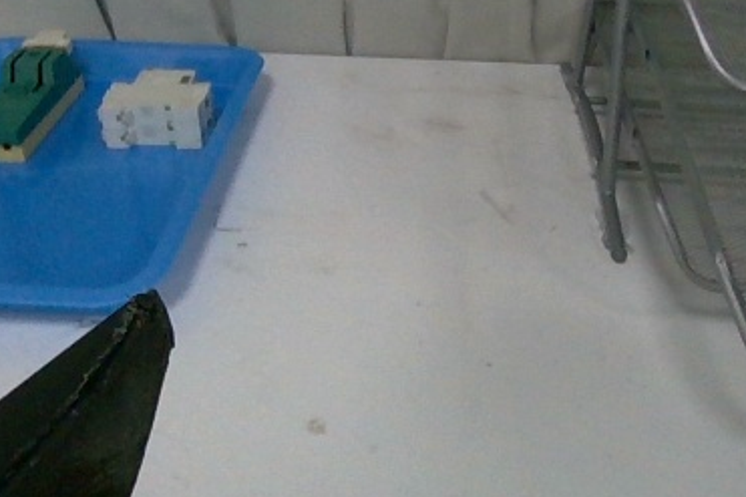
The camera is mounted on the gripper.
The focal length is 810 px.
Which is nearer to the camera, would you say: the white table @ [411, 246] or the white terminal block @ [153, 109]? The white table.
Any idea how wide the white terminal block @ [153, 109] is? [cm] 8.3 cm.
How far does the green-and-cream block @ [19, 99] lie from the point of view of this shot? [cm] 61.8 cm.
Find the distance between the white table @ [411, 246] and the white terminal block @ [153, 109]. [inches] 9.0 in.
